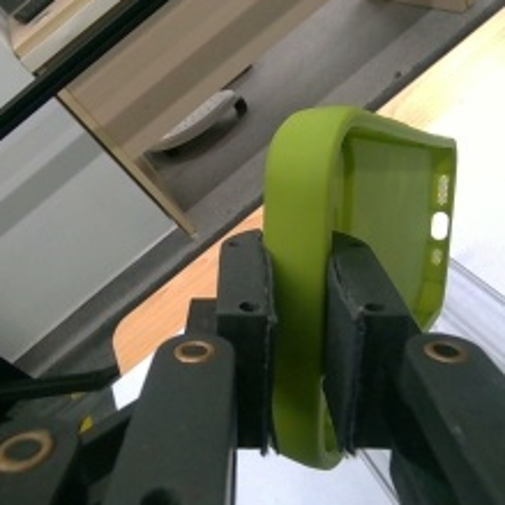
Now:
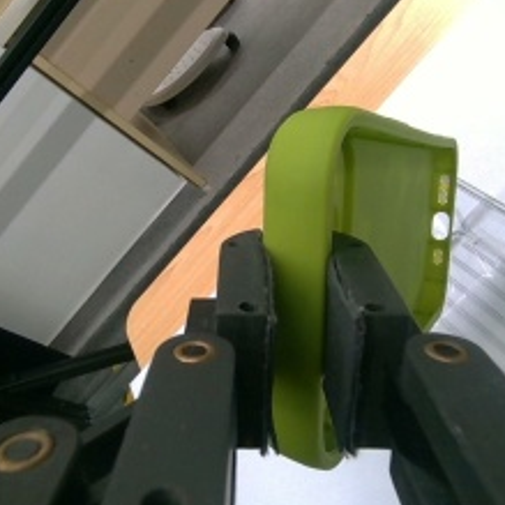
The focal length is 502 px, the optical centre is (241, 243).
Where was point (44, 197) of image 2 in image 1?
[39, 217]
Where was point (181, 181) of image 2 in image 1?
[171, 224]
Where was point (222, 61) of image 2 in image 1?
[228, 121]
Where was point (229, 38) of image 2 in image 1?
[238, 101]
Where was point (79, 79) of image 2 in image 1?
[95, 114]
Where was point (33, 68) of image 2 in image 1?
[56, 97]
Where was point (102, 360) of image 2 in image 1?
[64, 386]
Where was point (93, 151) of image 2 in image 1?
[94, 182]
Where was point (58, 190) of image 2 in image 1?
[54, 213]
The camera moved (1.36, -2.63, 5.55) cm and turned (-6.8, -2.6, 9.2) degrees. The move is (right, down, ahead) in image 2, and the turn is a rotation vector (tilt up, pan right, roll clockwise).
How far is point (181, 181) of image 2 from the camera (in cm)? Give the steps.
Match in image 1: (171, 224)
Lens distortion: small
Corrected for the turn = (171, 224) rotated by (6.8, 2.6, -9.2) degrees = (186, 174)
Shift in y = 174 - 181 = -7 px, too small to triangulate
Estimated depth ~ 151.6 cm
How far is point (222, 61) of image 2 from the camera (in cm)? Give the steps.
Match in image 1: (228, 121)
Lens distortion: small
Corrected for the turn = (228, 121) rotated by (6.8, 2.6, -9.2) degrees = (226, 58)
Shift in x = 226 - 222 = 4 px, too small to triangulate
Estimated depth ~ 187.0 cm
